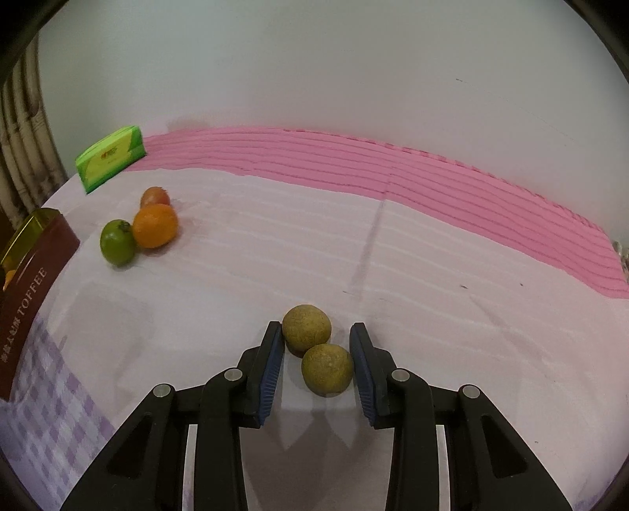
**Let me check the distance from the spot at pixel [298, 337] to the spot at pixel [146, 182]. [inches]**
About 11.4 inches apart.

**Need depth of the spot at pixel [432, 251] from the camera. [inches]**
Looks like 6.6 inches.

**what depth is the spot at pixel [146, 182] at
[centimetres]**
Close to 24.4 centimetres.

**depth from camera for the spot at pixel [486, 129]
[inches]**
Depth: 8.9 inches.

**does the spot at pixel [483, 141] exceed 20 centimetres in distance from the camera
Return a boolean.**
true

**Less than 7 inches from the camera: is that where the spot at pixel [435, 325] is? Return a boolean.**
true

